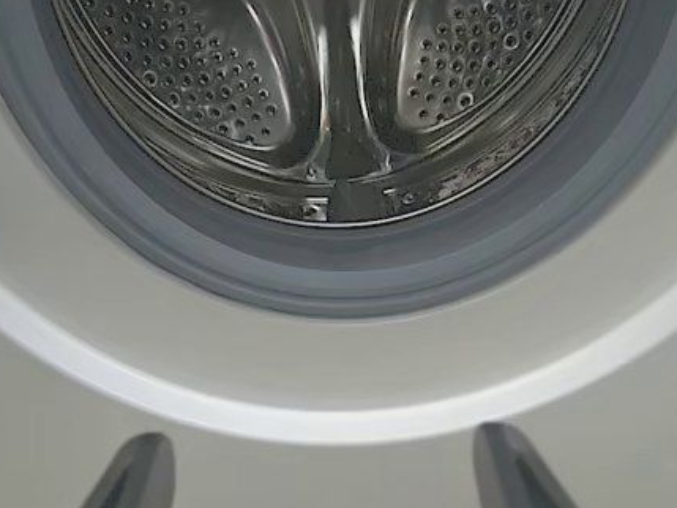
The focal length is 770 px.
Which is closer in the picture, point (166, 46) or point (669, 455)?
point (166, 46)

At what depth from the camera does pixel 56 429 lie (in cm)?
42.5

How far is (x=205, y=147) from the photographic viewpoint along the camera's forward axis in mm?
396

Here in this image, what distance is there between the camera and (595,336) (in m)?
0.438

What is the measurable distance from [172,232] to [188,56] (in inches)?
3.33

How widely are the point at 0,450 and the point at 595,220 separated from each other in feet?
1.165

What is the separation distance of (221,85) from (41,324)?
0.160 metres

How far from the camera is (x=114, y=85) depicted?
370mm

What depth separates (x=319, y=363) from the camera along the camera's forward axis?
0.436 m

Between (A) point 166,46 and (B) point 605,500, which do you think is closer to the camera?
(A) point 166,46

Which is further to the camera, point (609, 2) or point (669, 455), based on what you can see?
point (669, 455)

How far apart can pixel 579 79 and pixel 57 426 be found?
33.1cm

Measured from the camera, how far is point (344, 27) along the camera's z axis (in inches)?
15.35

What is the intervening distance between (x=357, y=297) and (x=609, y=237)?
13.6cm

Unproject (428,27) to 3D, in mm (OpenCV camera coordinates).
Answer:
(44, -108, 389)

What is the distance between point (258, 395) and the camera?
1.446 ft

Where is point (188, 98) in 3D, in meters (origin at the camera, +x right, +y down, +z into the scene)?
(-0.072, -0.075, 0.386)

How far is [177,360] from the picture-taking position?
42.9cm

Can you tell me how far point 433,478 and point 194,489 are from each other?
0.145 meters

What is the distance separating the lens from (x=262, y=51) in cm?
38.8

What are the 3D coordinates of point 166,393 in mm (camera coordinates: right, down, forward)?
(-97, 79, 430)
